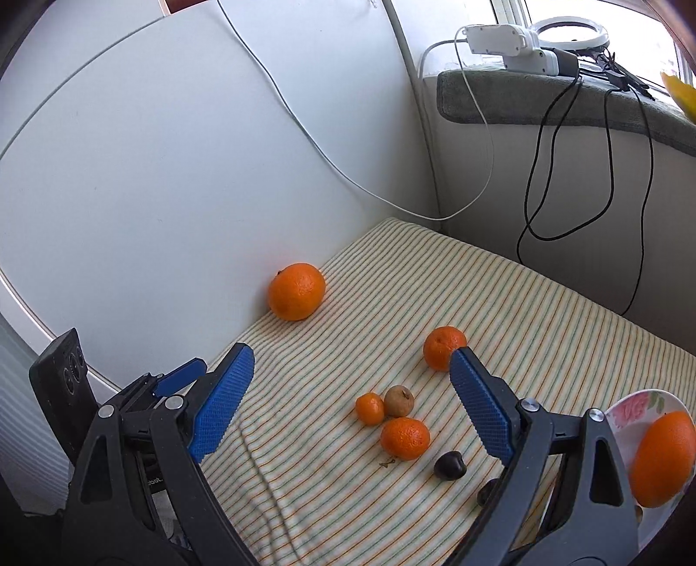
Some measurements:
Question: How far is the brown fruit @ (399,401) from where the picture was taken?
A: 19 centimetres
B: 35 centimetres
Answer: A

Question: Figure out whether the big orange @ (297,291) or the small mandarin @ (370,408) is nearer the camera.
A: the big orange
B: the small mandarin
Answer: B

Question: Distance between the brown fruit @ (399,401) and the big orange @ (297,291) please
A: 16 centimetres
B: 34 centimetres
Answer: A

